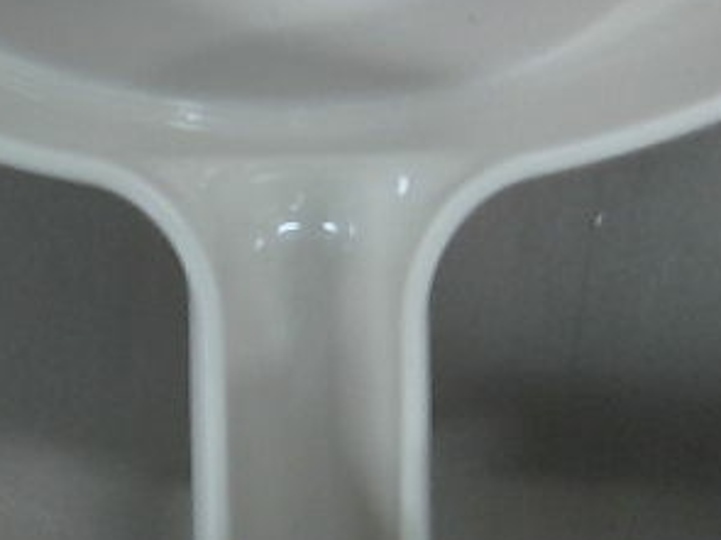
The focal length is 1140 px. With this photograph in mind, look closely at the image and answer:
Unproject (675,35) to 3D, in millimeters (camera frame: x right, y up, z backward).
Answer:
(50, 37, -194)

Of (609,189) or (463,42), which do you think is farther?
(609,189)

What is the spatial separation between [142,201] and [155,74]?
0.062m

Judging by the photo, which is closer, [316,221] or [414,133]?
[316,221]

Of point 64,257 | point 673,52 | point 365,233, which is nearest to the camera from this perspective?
point 365,233

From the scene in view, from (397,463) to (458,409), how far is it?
0.085 m

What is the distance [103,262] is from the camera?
0.718ft

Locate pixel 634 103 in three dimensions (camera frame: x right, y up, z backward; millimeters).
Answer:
(36, 22, -159)

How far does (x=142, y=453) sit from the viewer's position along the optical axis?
22.3 cm

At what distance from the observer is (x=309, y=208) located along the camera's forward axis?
152 millimetres

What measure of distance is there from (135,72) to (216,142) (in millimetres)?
29

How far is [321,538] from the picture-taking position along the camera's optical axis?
0.146 meters

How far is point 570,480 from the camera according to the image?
0.756 ft

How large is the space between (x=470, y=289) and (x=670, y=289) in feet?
0.126

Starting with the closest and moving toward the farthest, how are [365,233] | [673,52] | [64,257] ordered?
1. [365,233]
2. [673,52]
3. [64,257]

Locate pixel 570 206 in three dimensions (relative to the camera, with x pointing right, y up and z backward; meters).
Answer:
(0.040, 0.012, -0.225)

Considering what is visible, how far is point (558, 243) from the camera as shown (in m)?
0.226

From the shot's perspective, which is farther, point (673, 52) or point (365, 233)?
point (673, 52)

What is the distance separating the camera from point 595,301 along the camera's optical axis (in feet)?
0.746

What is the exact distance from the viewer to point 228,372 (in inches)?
5.74

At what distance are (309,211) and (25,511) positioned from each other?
109 mm

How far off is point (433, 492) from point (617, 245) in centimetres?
5.9

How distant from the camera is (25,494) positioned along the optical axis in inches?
8.73
